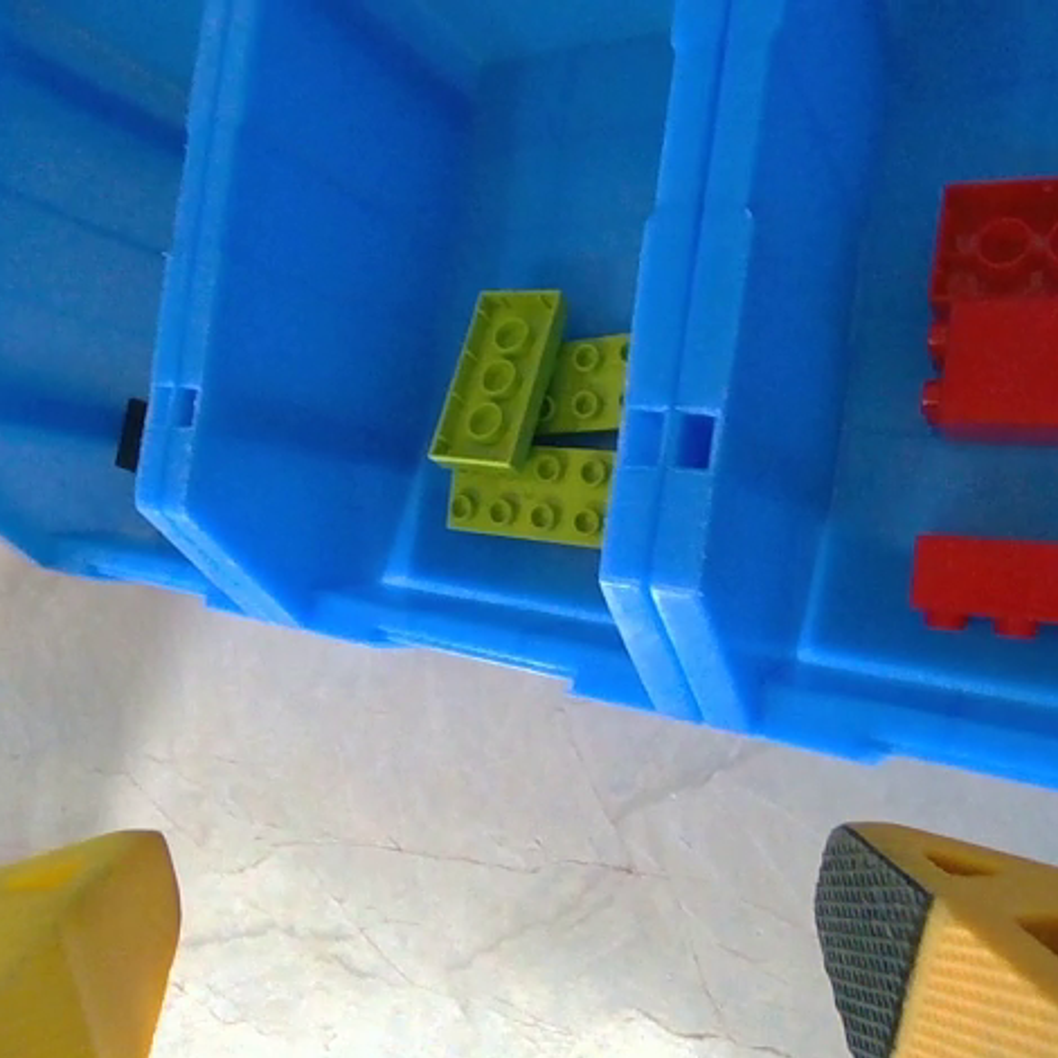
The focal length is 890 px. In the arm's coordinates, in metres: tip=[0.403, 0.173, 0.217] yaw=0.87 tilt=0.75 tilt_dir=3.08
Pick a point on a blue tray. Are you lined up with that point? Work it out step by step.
Blue tray: pixel (665, 485)
Where the gripper would land if lowered straight down: (783, 744)
Gap right in the picture: about -0.009 m
Gap up in the picture: about 0.058 m
Picture right, in the arm's axes = (cos(yaw), sin(yaw)) = (cos(0.87), sin(0.87)) = (0.645, 0.764)
Picture up, in the arm's axes = (-sin(yaw), cos(yaw)) = (-0.764, 0.645)
Move = gap right * picture right + gap up * picture up = -0.009 * (0.645, 0.764) + 0.058 * (-0.764, 0.645) = (-0.050, 0.031) m
New position = tip + move = (0.403, 0.173) + (-0.050, 0.031) = (0.353, 0.204) m
Length of the move = sqrt((-0.050)^2 + 0.031^2) = 0.059 m
Lined up (within 0.02 m)? 0.059 >= 0.02, so no
